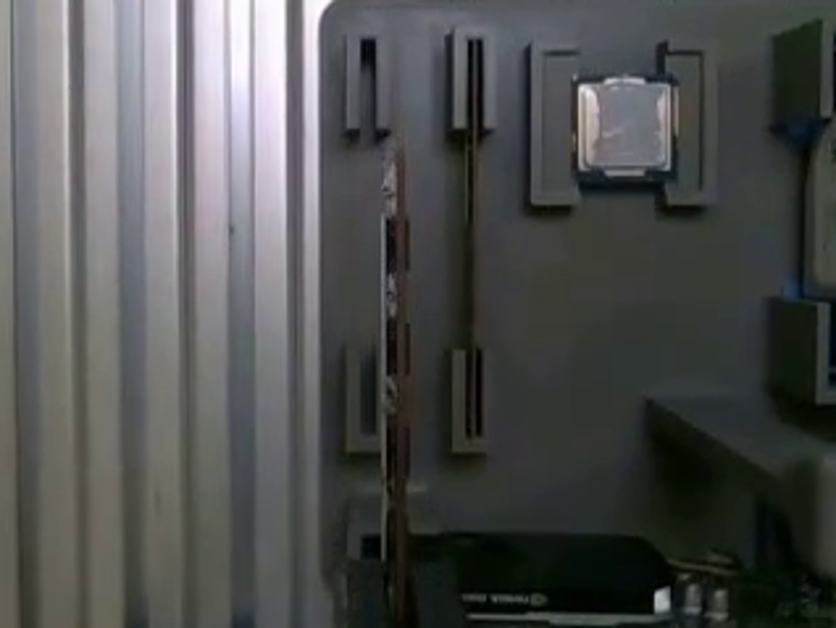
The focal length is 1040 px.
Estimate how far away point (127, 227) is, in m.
0.380
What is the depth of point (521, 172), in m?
0.371
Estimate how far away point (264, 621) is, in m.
0.386
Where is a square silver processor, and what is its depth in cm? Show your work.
Position in the image: (624, 114)
Edges: (625, 77), (625, 177)
Apparent size = 177 - 77 = 100 px
True size ≈ 3.4 cm
Distance = focal length × true size / apparent size = 1040 × 3.4 / 100 = 35.4 cm
